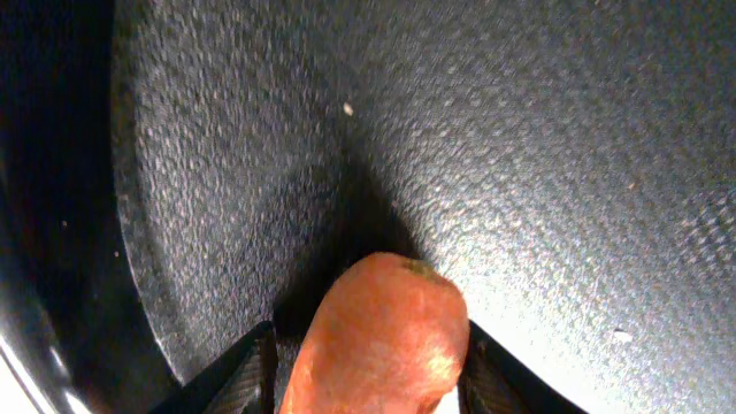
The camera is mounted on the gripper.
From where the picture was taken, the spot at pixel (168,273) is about 8.8 cm away.
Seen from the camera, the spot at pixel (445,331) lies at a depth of 7.3 cm.
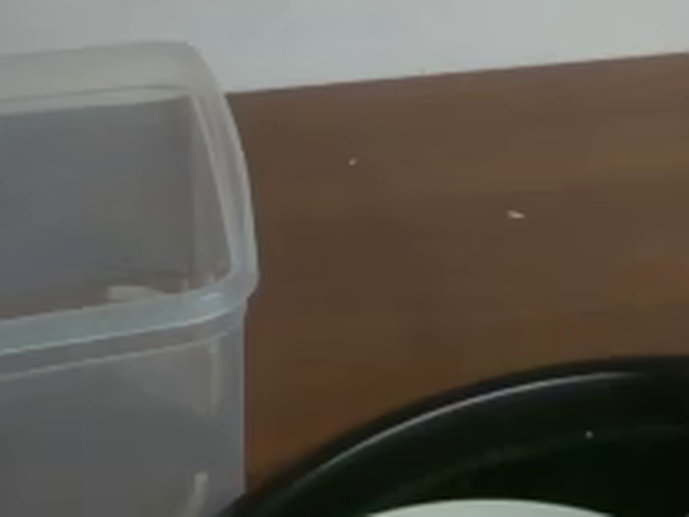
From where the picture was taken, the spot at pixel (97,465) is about 29.2 cm away.
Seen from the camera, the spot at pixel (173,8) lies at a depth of 59.4 cm.
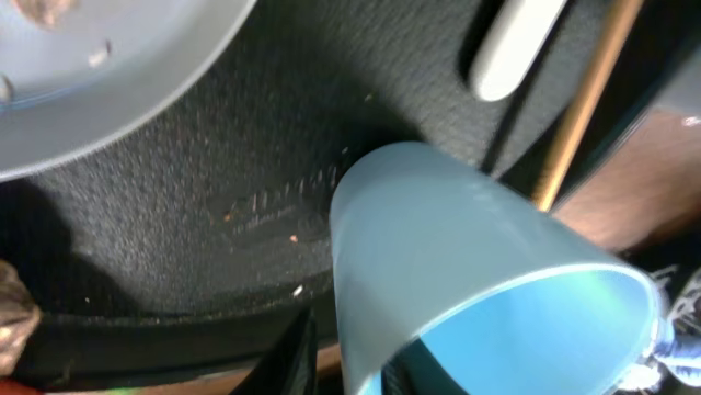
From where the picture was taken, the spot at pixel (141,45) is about 9.3 cm away.
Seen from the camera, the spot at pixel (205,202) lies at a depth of 12.9 cm.
